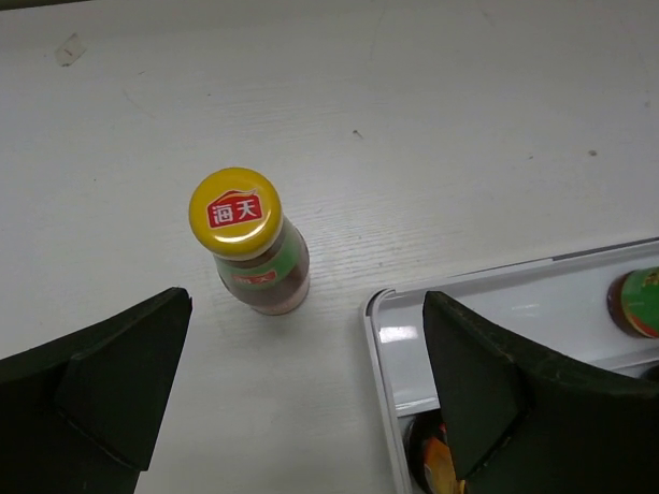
estimated depth of the spot at pixel (560,71) ... 0.385 m
Distance (the spot at pixel (525,172), the spot at pixel (346,372)) ... 0.225 m
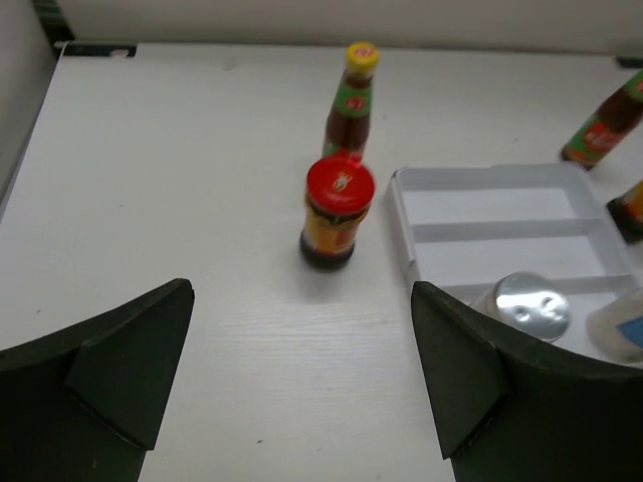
estimated depth of the spot at pixel (491,81) ... 0.671 m
Distance (the spot at pixel (149,177), the spot at pixel (306,19)) ... 0.372 m
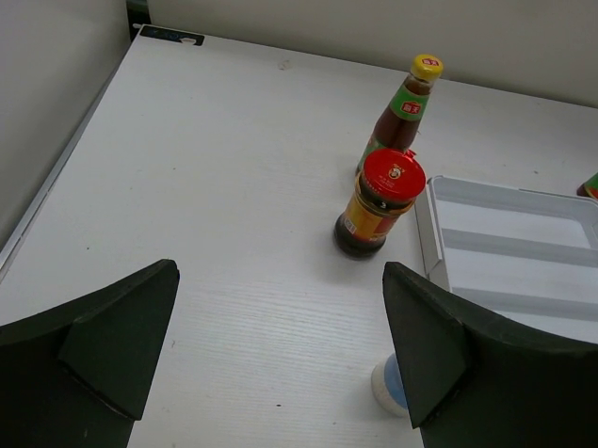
estimated depth of the spot at pixel (202,346) ... 0.379 m
Distance (the spot at pixel (202,346), the spot at pixel (250,385)) ... 0.064 m
